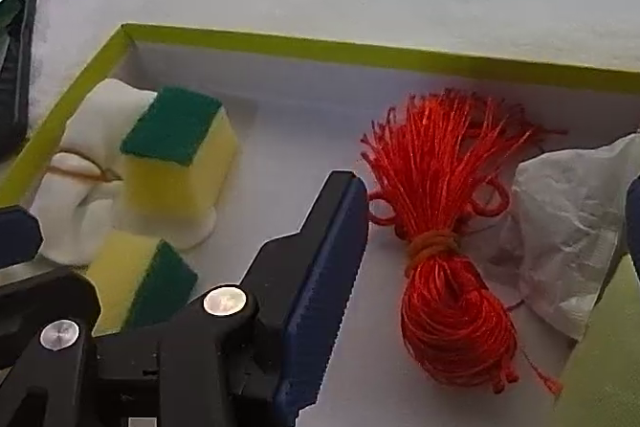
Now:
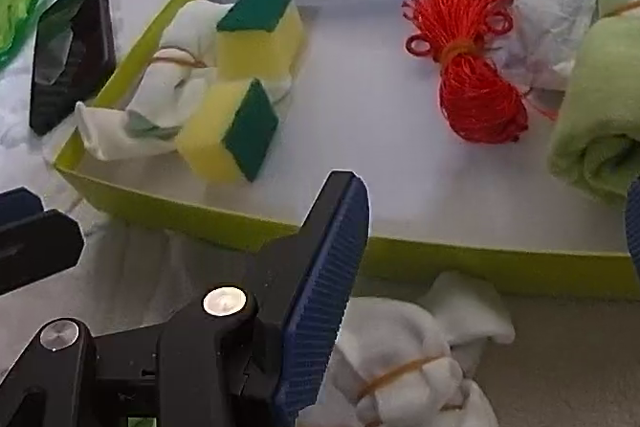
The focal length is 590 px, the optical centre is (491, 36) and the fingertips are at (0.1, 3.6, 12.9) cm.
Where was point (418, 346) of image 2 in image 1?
out of view
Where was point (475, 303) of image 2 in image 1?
out of view
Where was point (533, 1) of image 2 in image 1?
[541, 193]
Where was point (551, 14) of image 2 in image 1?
[565, 223]
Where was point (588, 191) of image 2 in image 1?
out of view
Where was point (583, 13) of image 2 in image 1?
[609, 226]
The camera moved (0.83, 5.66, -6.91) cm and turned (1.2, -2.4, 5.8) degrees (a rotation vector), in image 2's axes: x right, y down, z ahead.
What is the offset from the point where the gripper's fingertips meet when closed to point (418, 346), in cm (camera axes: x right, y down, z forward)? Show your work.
Same point in image 1: out of view, so can't triangulate
Estimated depth ≈ 13.3 cm
Right of the camera ≈ -1.8 cm
Down from the camera ≈ 7.8 cm
Offset = (right, down, depth) − fingertips = (-1.8, 7.8, 13.3) − (0.1, 3.6, 12.9) = (-1.9, 4.2, 0.4) cm
Between the fingers? no
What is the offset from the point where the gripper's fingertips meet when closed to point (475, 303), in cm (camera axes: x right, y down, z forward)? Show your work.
Same point in image 1: out of view, so can't triangulate
Estimated depth ≈ 14.3 cm
Right of the camera ≈ -0.4 cm
Down from the camera ≈ 7.0 cm
Offset = (right, down, depth) − fingertips = (-0.4, 7.0, 14.3) − (0.1, 3.6, 12.9) = (-0.5, 3.4, 1.4) cm
Between the fingers? no
